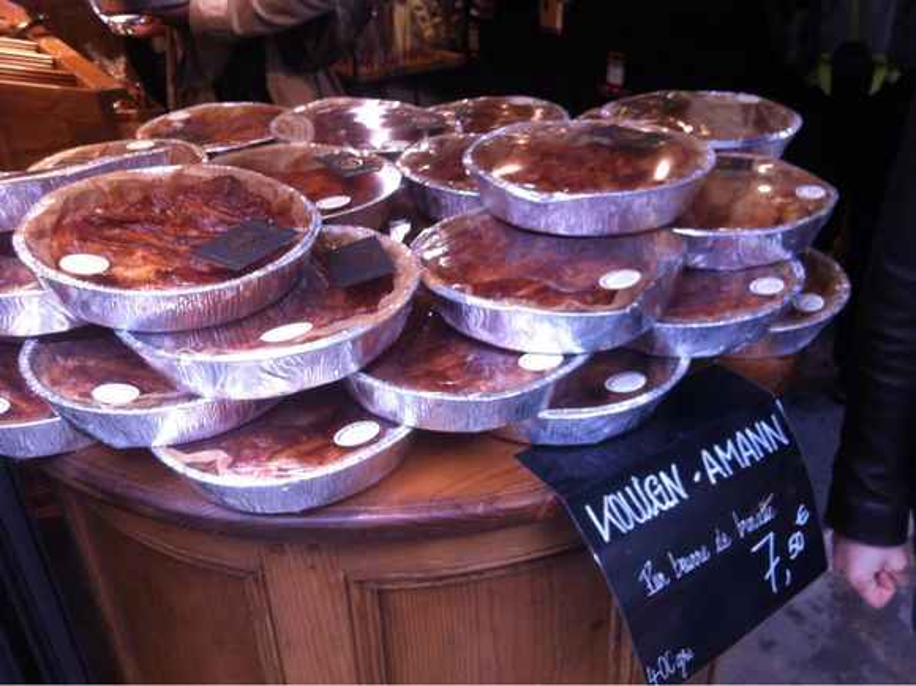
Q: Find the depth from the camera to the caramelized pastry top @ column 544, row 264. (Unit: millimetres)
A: 1007 millimeters
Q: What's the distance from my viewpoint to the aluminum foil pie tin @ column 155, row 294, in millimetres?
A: 884 millimeters
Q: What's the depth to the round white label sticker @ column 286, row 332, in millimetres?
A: 917 millimeters
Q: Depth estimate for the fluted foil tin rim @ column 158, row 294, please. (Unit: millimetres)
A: 884 millimeters
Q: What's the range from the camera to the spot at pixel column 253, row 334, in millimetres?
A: 925 millimeters
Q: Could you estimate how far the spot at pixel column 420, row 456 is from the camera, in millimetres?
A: 986 millimeters
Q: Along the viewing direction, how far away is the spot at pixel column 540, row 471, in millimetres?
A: 962 millimeters
